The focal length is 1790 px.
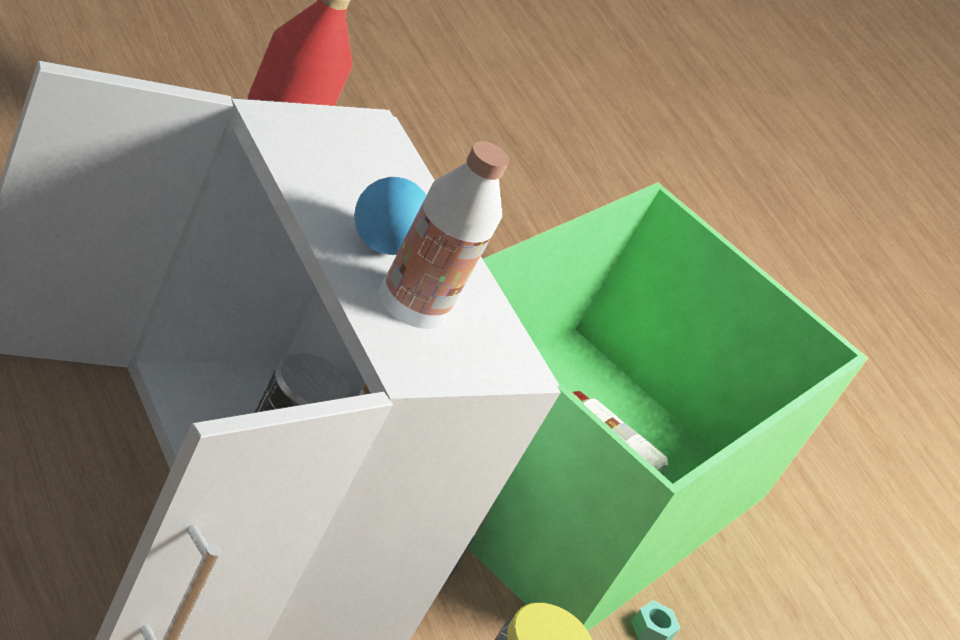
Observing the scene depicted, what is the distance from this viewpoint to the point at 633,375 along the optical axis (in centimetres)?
206.3

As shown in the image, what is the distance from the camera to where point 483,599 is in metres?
1.708

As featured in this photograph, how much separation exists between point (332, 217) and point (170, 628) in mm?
365

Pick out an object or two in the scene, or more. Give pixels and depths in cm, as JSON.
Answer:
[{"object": "nut", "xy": [654, 618], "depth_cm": 177.7}, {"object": "ball", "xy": [387, 212], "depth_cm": 143.7}]

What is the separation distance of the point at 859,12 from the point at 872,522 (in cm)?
137.9

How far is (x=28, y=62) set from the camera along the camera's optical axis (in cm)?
204.7

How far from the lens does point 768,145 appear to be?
2651 millimetres

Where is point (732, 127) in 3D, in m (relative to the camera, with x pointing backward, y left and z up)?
(-2.646, -0.372, 0.284)

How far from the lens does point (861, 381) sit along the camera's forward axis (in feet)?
7.456

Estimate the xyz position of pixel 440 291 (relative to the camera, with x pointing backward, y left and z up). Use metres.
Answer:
(-1.404, 0.031, 0.022)

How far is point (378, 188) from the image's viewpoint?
1448 mm

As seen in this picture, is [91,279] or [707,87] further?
[707,87]

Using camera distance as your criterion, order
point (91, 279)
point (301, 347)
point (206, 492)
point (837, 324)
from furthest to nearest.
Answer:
point (837, 324) → point (301, 347) → point (91, 279) → point (206, 492)

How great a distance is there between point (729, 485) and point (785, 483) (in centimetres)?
29.0

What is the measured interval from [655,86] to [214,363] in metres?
1.086

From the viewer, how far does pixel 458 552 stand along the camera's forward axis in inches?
61.08

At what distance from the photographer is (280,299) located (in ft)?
5.735

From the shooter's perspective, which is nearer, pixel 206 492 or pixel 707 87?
pixel 206 492
